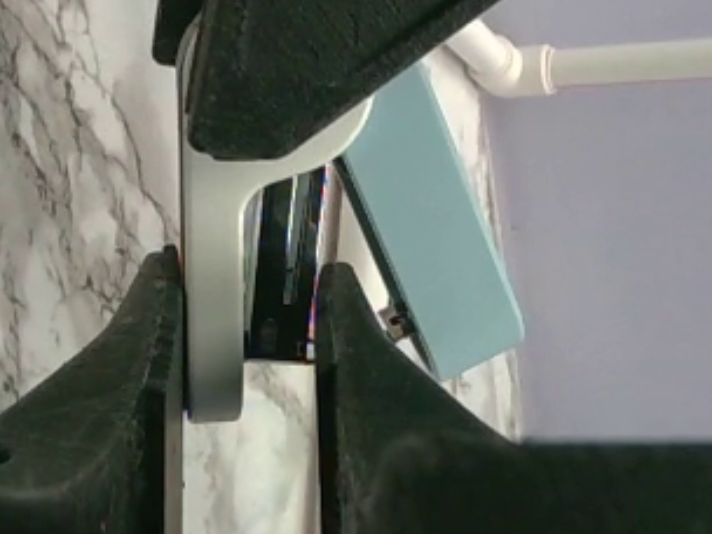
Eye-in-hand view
Point (146,165) sits 324 mm from the camera.
The distance from the camera to point (237,64) is 105 mm.
Straight-line distance, point (195,528) to point (368,113): 58 mm.
Comparing how far point (439,399) and point (411,97) are from the camera, the nearer is point (439,399).
The Euclidean distance from point (237,64) to point (439,399) measures 44 mm.
